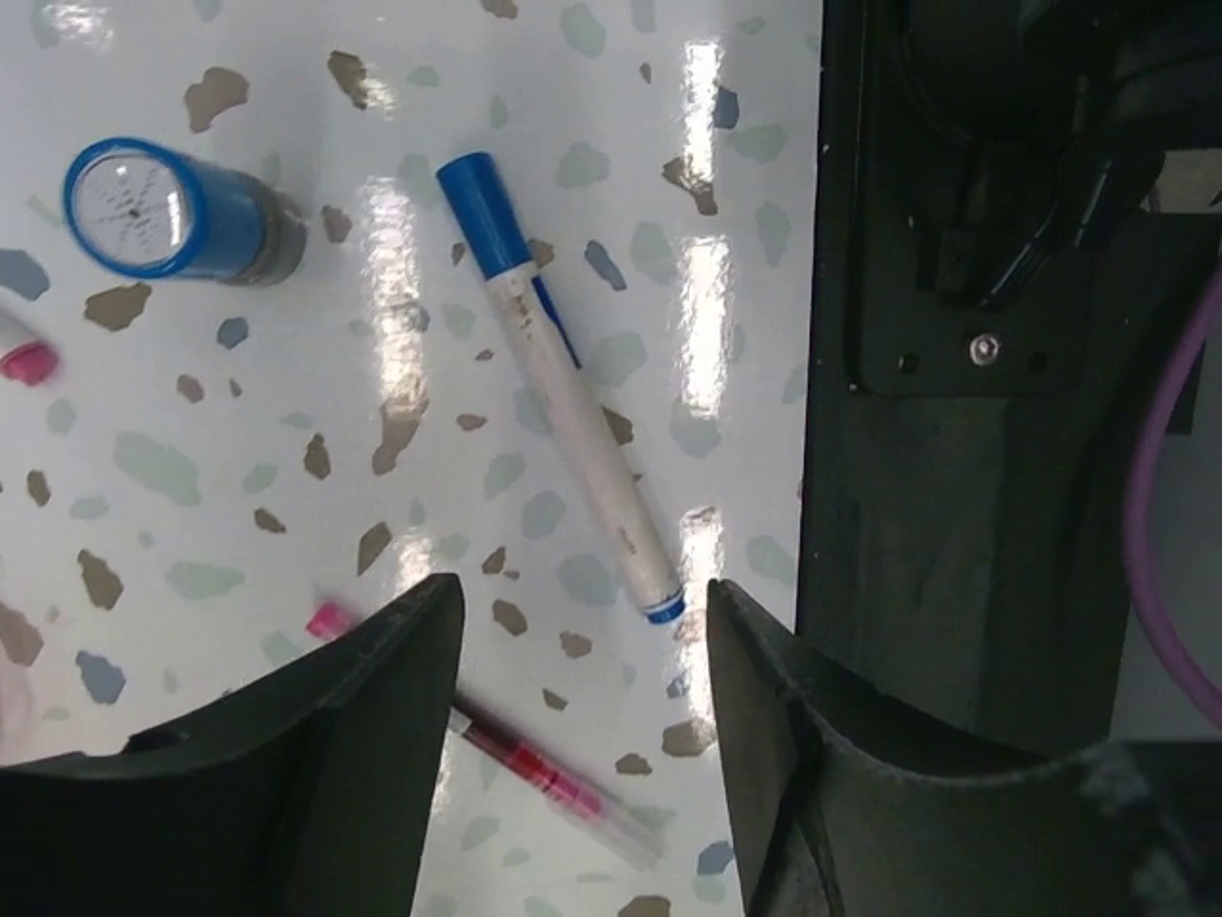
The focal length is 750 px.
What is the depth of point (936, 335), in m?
0.216
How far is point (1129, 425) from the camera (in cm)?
23.4
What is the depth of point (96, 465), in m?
0.214
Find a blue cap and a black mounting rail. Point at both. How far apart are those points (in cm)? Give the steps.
Blue cap: pixel (485, 213), depth ≈ 19.7 cm
Black mounting rail: pixel (957, 480), depth ≈ 23.5 cm
Gap across the image ≈ 16.0 cm
Depth gap = 23.5 - 19.7 = 3.8 cm
Distance = √(gap across the image² + depth gap²) = √(16.0² + 3.8²) = 16.4 cm
